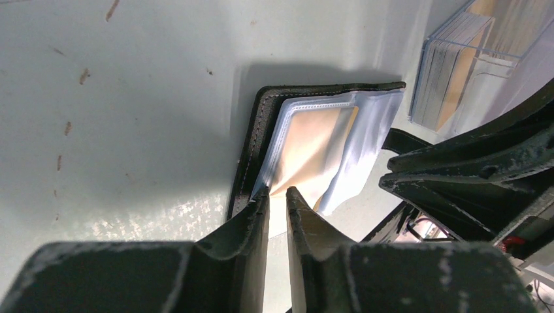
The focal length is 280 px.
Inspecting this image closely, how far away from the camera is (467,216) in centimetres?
18.2

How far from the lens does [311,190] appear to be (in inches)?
7.20

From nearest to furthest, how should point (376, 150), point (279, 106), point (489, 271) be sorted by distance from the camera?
point (489, 271)
point (279, 106)
point (376, 150)

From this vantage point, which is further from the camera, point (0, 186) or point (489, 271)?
point (0, 186)

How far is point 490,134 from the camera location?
173mm

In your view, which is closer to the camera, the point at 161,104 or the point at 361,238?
the point at 161,104

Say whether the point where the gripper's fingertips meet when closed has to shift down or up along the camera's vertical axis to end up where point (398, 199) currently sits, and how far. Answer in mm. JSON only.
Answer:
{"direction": "down", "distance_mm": 46}

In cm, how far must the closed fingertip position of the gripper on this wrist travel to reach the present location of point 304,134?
3.4

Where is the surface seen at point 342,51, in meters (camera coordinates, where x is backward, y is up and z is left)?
(-0.150, 0.056, -0.034)

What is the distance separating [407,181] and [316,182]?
0.236 feet

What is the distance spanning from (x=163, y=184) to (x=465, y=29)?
0.242 m

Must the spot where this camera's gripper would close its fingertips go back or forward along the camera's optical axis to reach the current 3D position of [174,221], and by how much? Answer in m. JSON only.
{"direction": "back", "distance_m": 0.025}

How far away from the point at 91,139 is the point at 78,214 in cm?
2.8

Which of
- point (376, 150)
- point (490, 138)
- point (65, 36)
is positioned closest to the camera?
point (65, 36)

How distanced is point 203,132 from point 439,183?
0.527 feet

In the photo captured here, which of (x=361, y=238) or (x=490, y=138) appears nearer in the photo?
(x=490, y=138)

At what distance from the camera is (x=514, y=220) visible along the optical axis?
156 millimetres

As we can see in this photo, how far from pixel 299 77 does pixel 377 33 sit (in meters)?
0.067

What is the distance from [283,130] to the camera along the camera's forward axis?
0.133m

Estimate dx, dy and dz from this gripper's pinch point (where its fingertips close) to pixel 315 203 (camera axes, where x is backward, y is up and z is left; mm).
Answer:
(-49, -14, -28)

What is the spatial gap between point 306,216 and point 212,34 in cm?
7.1

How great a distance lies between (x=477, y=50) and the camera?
0.222m

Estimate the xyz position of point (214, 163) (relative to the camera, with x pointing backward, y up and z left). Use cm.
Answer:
(-12.4, -0.3, 2.8)

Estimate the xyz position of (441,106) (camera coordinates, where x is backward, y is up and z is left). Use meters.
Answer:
(-0.242, 0.044, -0.141)

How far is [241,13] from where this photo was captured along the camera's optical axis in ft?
0.324

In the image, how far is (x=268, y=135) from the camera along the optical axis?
13.3cm

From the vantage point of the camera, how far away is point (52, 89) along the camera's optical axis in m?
0.072
